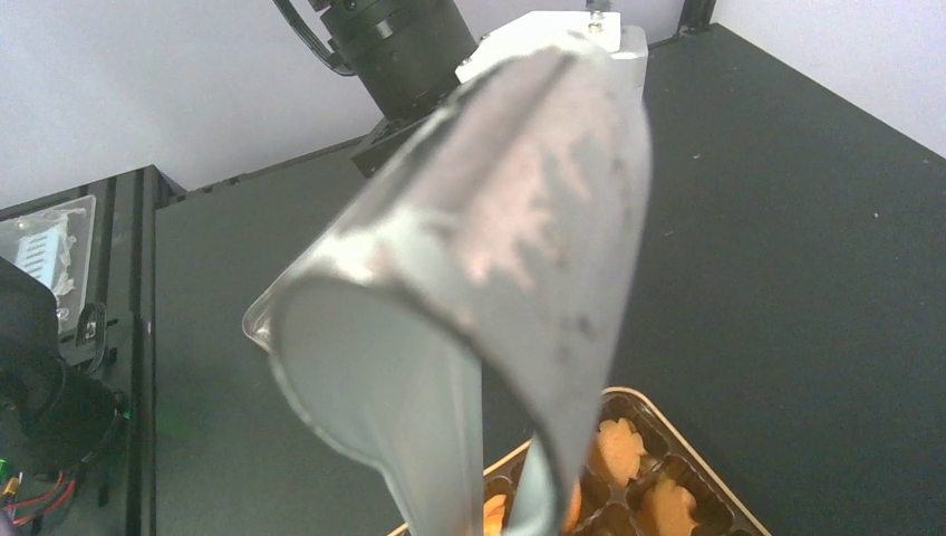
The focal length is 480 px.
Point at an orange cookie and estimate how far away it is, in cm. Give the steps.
Pixel: (665, 499)
Edge pixels: (642, 507), (694, 507)
Apparent size = 694 - 642 = 52 px
Physical size ≈ 2.6 cm
Distance from the camera = focal length × physical size / apparent size = 480 × 2.6 / 52 = 24.0 cm
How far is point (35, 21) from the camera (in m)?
0.409
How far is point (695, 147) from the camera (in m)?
0.480
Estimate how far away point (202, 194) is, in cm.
50.3
